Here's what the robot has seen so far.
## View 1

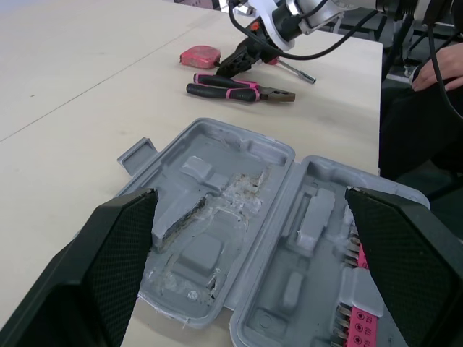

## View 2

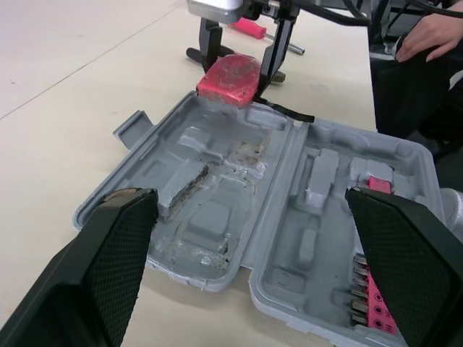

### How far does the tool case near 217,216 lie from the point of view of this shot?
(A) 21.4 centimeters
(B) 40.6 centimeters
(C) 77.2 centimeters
A

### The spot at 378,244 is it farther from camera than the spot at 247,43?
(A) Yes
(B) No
B

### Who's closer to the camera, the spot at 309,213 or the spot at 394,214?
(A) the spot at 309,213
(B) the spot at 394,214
B

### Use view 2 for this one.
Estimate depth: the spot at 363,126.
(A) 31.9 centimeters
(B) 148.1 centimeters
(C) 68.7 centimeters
A

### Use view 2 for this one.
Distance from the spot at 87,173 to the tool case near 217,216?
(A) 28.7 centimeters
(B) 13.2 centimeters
B

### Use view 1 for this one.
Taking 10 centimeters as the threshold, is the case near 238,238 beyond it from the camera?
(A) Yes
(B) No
A

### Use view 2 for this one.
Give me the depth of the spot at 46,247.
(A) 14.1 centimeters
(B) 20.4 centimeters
B

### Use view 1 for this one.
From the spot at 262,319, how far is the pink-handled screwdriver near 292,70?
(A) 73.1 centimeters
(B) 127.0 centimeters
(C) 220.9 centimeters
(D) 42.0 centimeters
D

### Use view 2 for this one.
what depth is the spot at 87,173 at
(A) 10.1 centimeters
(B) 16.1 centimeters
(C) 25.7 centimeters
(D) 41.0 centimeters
C

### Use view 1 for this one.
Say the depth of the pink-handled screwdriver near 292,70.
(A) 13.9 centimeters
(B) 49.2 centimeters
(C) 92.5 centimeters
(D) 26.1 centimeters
B

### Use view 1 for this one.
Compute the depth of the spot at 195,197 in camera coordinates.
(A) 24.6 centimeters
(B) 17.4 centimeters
A

